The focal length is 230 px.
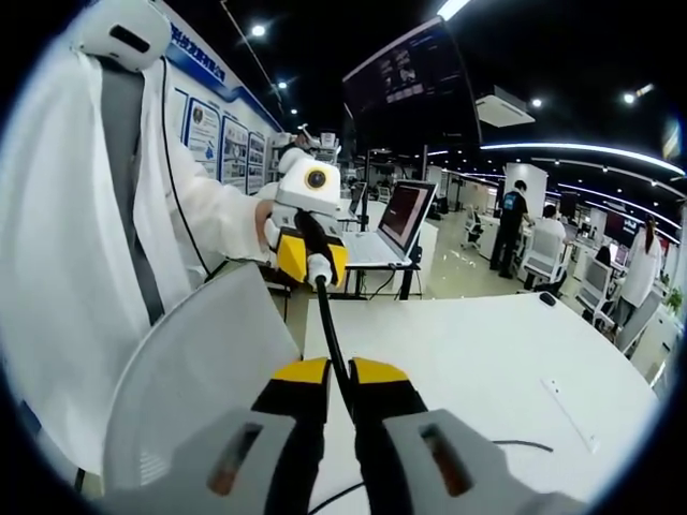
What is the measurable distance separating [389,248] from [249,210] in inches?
20.90

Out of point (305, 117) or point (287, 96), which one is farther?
point (305, 117)

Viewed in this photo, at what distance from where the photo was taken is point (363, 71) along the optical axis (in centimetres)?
61.5

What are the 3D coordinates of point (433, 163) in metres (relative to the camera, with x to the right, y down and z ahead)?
(2.323, -2.472, 5.176)

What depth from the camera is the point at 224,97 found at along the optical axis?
182.9 centimetres

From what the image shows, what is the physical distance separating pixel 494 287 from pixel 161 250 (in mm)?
3290

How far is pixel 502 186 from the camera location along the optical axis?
4.54 meters

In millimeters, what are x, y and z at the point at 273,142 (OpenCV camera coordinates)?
(-1390, -2315, 3912)

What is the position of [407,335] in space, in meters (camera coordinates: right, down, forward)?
(0.168, 0.200, 0.554)

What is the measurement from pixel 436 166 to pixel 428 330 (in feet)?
18.51

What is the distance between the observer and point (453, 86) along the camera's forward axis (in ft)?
1.20

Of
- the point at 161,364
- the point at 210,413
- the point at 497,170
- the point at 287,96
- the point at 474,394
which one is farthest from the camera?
the point at 497,170

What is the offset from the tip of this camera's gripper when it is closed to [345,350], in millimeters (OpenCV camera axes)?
(0, 148, 365)

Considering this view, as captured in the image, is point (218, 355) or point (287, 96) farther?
point (287, 96)

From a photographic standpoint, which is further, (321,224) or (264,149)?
(264,149)

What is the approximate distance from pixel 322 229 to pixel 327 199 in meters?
0.05

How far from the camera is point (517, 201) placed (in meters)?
2.52

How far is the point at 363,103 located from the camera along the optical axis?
28.30 inches

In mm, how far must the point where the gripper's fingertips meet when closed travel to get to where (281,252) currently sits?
113

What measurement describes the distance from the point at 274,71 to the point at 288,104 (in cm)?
117.6

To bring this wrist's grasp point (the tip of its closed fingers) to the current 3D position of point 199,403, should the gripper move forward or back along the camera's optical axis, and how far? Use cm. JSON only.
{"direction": "forward", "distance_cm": 6.0}

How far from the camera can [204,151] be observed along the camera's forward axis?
1.79m

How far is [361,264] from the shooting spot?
622 millimetres

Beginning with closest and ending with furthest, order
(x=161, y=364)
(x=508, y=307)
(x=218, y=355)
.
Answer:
(x=161, y=364) → (x=218, y=355) → (x=508, y=307)

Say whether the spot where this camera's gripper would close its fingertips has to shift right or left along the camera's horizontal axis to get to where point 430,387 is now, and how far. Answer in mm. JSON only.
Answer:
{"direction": "right", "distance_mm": 174}

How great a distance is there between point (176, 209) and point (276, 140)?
14.700ft

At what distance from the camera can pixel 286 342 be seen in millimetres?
432
